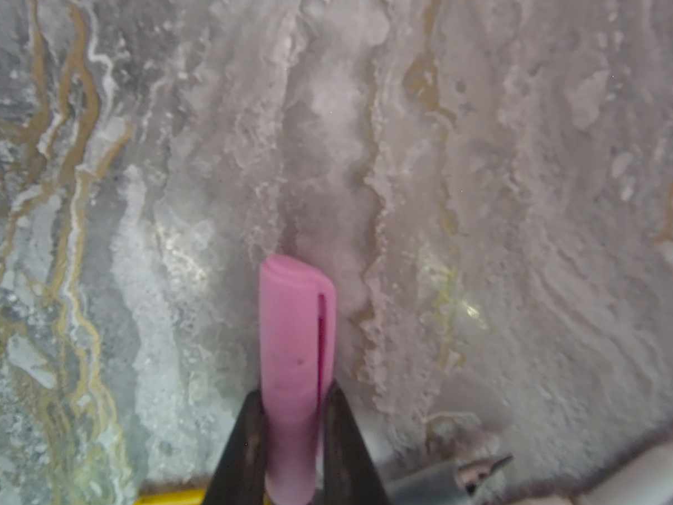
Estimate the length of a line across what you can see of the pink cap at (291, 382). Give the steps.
Physical size ≈ 1.7 cm
Endpoints: (260, 382), (331, 382)
Apparent size = 331 - 260 = 71 px
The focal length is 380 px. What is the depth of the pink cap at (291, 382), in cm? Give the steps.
Distance = focal length · physical size / apparent size = 380 · 1.7 / 71 = 9.1 cm
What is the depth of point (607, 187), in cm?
8.1
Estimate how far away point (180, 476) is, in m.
0.105
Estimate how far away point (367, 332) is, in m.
0.092
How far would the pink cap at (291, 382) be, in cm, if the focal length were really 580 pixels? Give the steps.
Distance = focal length · physical size / apparent size = 580 · 1.7 / 71 = 13.9 cm
